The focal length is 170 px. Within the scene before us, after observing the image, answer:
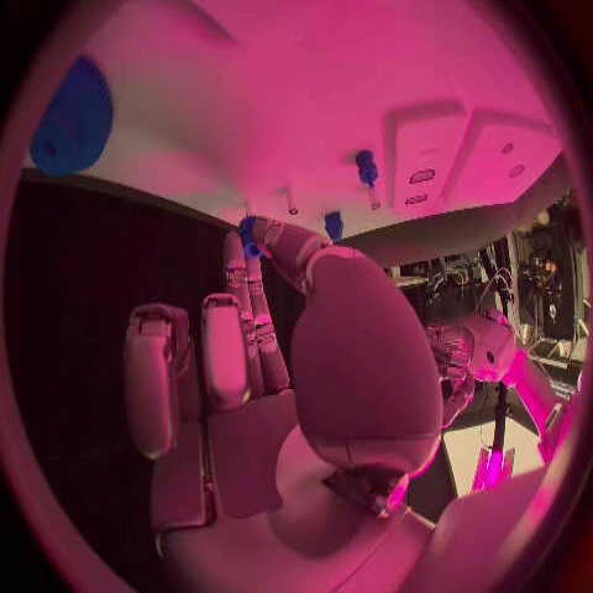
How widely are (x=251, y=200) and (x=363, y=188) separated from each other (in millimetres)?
104

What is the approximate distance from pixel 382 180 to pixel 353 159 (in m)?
0.040

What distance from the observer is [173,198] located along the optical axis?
110 mm

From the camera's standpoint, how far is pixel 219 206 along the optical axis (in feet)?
0.452

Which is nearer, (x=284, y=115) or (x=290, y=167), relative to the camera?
(x=284, y=115)

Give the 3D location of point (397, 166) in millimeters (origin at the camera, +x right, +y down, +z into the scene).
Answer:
(78, -77, 95)

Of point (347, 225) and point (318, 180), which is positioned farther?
point (347, 225)

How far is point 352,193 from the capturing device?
0.470 ft

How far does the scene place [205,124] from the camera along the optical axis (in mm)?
64

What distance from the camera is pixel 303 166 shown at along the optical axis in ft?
0.354

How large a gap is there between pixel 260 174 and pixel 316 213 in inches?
3.21

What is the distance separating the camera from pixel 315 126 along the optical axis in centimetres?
7.8

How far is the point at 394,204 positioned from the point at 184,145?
186 mm

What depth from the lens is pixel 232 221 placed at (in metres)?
0.165

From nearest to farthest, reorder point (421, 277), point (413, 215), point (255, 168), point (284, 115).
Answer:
point (284, 115) → point (255, 168) → point (413, 215) → point (421, 277)

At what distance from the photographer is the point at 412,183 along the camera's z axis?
0.111 m

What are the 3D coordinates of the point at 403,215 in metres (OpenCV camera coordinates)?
(0.143, -0.082, 0.176)

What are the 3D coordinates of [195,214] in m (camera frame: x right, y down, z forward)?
(-0.091, -0.063, 0.137)

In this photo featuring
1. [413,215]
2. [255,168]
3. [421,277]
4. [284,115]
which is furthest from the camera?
[421,277]

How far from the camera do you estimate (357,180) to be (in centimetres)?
12.6

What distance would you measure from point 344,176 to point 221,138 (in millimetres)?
95

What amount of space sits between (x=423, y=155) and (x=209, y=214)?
185 mm

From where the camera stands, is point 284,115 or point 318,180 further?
point 318,180
